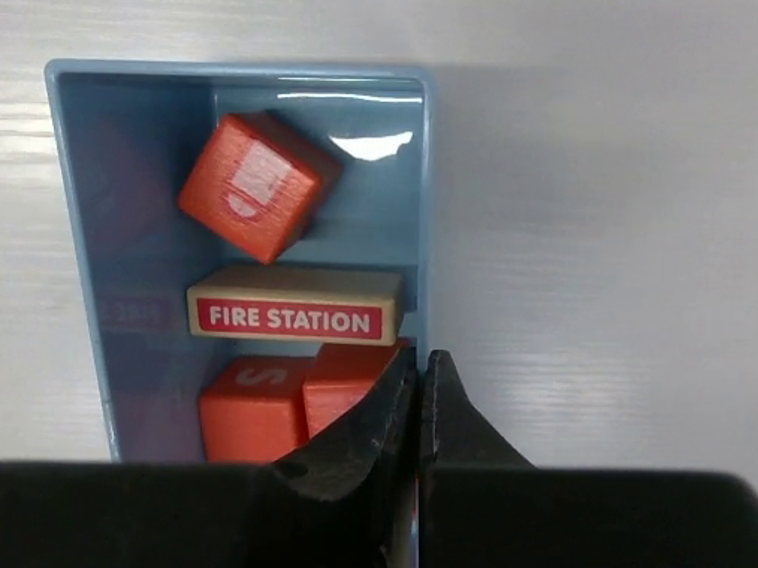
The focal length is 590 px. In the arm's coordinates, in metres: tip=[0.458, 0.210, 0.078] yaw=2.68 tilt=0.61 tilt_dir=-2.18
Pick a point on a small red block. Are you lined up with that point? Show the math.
Small red block: pixel (259, 180)
Spot straight below the gripper: (415, 304)
Offset right in the image ≈ -0.042 m
Offset up in the image ≈ 0.044 m
Image right, in the arm's axes = (cos(yaw), sin(yaw)) = (cos(2.68), sin(2.68)) = (-0.895, 0.445)
Image up, in the arm's axes = (-sin(yaw), cos(yaw)) = (-0.445, -0.895)
Move = offset right × image right + offset up × image up = -0.042 × (-0.895, 0.445) + 0.044 × (-0.445, -0.895) = (0.018, -0.058) m
Goal = tip + move = (0.458, 0.210) + (0.018, -0.058) = (0.476, 0.152) m
Distance to move = √(0.018² + (-0.058)²) = 0.061 m
Lined up (within 0.02 m)? 0.061 ≥ 0.02, so no
